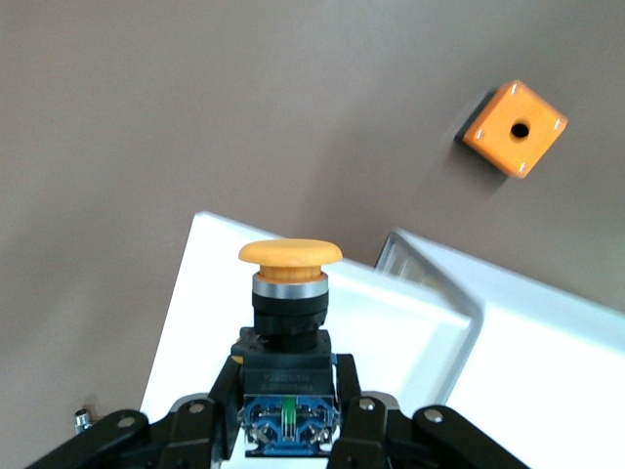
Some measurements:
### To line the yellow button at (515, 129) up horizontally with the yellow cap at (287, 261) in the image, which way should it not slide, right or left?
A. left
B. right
B

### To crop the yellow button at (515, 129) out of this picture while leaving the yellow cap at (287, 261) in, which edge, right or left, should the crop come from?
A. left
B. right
B

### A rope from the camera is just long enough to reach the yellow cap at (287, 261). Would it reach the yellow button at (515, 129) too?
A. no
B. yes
A

